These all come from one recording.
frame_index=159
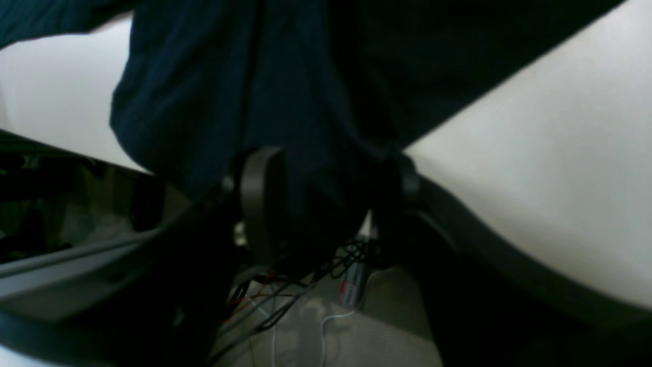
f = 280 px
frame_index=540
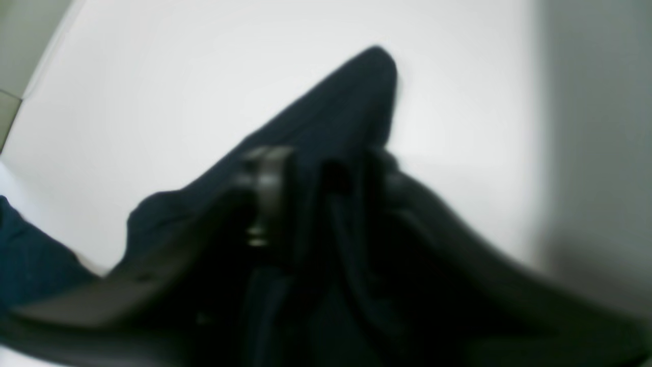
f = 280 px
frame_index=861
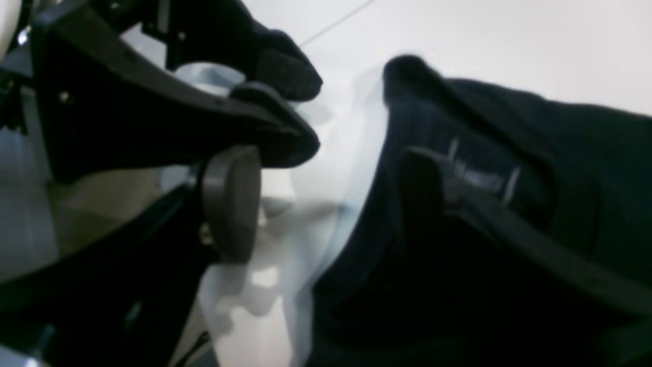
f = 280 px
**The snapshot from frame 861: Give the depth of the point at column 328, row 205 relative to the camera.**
180 millimetres

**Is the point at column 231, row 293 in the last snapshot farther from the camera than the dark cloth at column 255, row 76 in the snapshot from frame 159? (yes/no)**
Yes

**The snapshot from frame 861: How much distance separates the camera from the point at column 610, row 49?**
151 millimetres

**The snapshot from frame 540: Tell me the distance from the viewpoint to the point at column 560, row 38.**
90 millimetres

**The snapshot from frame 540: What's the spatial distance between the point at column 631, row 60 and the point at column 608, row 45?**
8 millimetres

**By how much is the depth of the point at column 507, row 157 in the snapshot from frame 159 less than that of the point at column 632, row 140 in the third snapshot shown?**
43 millimetres

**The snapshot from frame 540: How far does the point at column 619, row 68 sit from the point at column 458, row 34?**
50 millimetres

